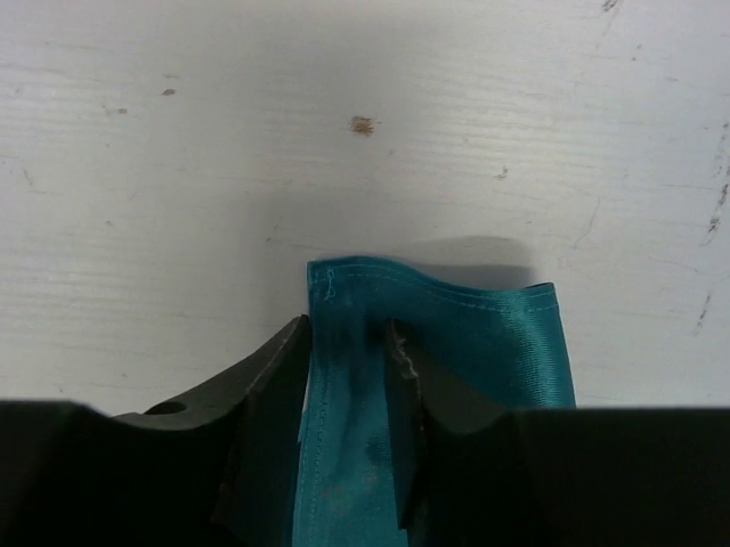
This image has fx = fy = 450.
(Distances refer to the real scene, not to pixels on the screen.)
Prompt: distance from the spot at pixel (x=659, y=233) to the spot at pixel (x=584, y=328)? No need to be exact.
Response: ~4 cm

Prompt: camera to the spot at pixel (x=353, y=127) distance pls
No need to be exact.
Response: ~13 cm

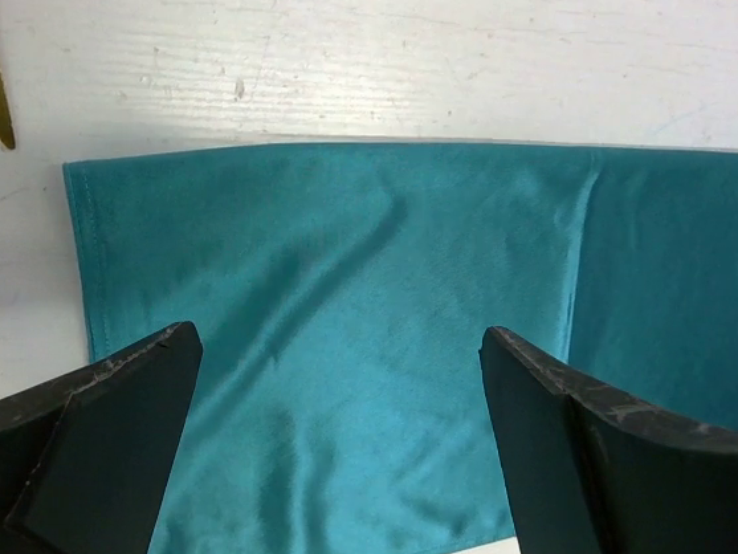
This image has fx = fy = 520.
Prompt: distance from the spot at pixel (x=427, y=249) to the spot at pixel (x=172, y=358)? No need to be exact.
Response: ~15 cm

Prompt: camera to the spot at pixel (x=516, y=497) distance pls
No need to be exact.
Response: ~12 cm

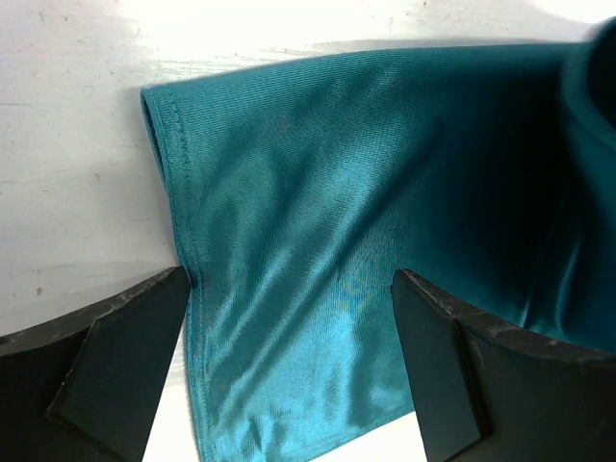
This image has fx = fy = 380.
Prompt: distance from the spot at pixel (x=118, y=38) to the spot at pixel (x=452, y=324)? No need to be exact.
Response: ~12 cm

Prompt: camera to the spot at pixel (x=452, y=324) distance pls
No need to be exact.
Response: ~9 cm

